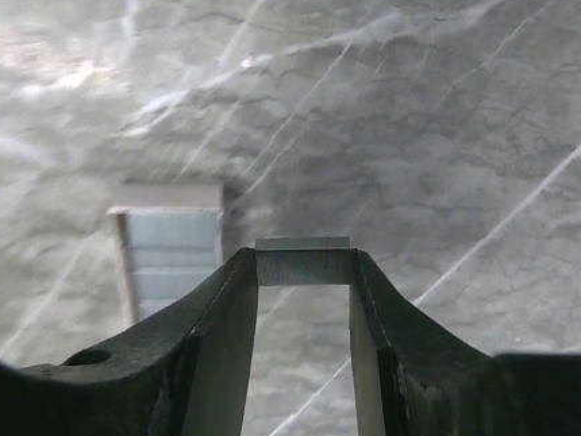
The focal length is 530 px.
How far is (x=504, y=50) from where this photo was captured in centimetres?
14.3

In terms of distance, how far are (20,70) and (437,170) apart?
0.119 metres

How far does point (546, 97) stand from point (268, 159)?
0.276 ft

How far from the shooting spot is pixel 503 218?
0.173 metres

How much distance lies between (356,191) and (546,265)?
0.078 meters

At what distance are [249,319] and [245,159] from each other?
47 millimetres

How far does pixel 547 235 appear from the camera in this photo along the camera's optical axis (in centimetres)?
17.8

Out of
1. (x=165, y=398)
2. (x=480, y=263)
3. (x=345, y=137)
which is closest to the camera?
(x=165, y=398)

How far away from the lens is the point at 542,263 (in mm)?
184

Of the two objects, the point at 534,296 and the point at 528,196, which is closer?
the point at 528,196

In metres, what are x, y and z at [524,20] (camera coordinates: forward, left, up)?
(0.139, -0.064, 0.054)

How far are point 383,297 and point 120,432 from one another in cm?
6.2

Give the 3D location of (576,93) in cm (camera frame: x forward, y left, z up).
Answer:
(15.1, -8.5, 3.7)

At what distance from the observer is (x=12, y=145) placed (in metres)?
0.148

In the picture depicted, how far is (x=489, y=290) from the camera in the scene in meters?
0.189

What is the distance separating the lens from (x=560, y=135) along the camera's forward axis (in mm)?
158

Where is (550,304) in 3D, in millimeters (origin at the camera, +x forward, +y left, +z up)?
(195, -98, -33)

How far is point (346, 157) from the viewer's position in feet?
0.515

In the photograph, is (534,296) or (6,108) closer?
(6,108)

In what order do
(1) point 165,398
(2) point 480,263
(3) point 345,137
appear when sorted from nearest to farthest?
(1) point 165,398 → (3) point 345,137 → (2) point 480,263

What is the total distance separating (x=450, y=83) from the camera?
0.482 ft

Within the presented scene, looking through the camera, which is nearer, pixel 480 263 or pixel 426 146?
pixel 426 146

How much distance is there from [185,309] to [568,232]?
13.9 cm
